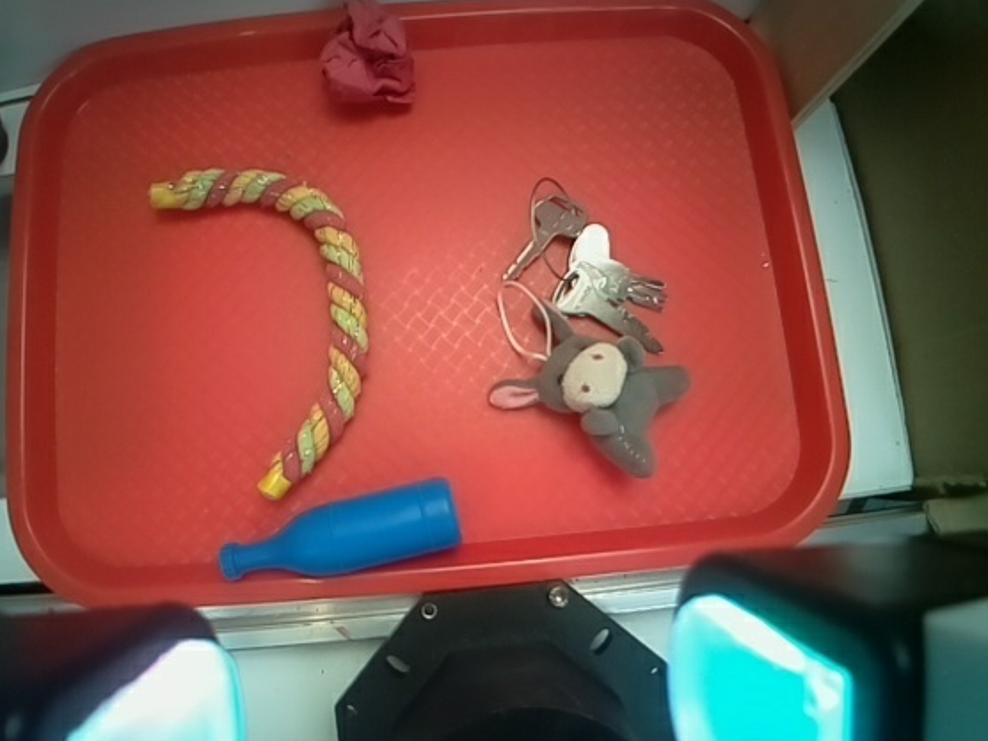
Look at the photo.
Does nudging the plush mouse on its left side, as the camera sees it, move it closer or farther, relative to the blue bottle located at (349, 530)? -> Farther
Which way should the camera pan to bring the red tray located at (79, 553) to the centre of the view, left or right? -> Left
Were the plush mouse and the blue bottle located at (349, 530) swapped, would the camera then see the plush mouse to the right or left of the blue bottle located at (349, 530)? -> Left
